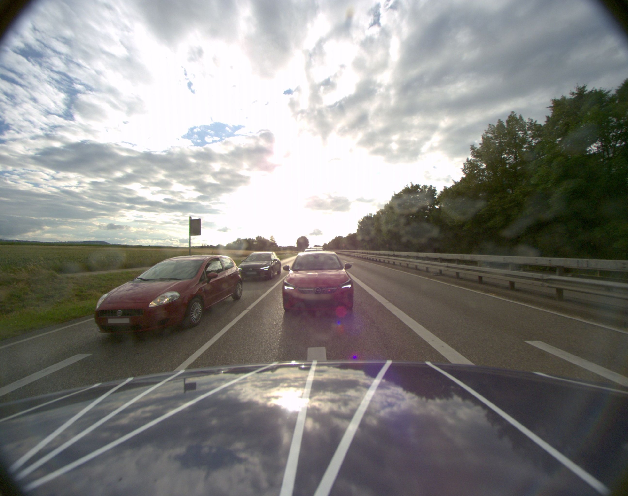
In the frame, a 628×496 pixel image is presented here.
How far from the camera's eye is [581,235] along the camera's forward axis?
1502 cm

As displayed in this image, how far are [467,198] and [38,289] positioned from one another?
29407mm

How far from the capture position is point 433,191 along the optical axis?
39127 millimetres

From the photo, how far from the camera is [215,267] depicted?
5970 millimetres

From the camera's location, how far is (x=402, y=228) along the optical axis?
129ft

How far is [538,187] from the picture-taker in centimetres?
1665

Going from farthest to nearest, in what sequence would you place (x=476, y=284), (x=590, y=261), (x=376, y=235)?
(x=376, y=235)
(x=590, y=261)
(x=476, y=284)

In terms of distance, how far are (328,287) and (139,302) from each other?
360 cm

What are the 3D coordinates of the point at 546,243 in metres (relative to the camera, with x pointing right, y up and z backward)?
(17.41, 0.51, -16.56)

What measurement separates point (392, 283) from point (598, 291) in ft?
19.5

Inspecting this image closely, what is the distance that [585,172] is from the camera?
41.8 ft

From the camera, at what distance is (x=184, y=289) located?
4.51 m

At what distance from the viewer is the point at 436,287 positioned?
8.69 meters

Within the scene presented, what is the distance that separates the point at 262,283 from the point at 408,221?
112 ft

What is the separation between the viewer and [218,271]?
5920mm

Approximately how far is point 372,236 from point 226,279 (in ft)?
214

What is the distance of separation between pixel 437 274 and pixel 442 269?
2.46m

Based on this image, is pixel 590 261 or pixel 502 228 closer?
pixel 590 261

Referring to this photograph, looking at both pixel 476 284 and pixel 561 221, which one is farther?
pixel 561 221

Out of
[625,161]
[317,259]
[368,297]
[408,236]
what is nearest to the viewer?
[317,259]

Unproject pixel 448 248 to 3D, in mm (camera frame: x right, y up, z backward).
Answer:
(19293, 251, -32021)

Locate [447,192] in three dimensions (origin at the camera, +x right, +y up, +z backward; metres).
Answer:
(14.03, 6.10, -23.41)

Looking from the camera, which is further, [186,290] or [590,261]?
[590,261]
